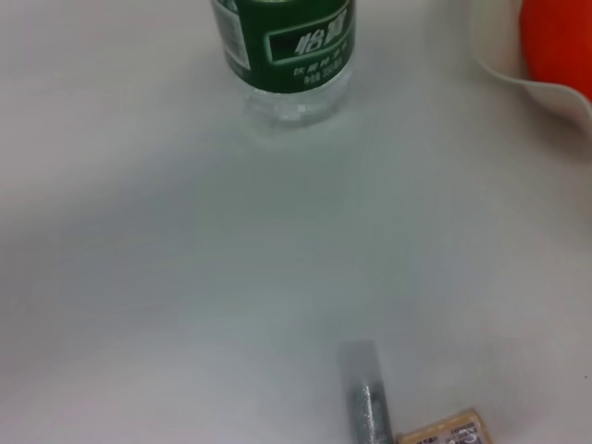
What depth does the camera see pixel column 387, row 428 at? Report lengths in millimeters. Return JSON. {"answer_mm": 210}
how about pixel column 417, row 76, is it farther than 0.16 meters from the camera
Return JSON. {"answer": true}
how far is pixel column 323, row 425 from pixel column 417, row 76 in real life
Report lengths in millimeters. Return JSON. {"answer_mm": 169}
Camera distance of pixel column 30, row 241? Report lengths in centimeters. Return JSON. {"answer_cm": 25.3}
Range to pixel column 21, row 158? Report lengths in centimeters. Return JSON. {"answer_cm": 26.9}
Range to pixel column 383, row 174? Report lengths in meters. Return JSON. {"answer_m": 0.257}
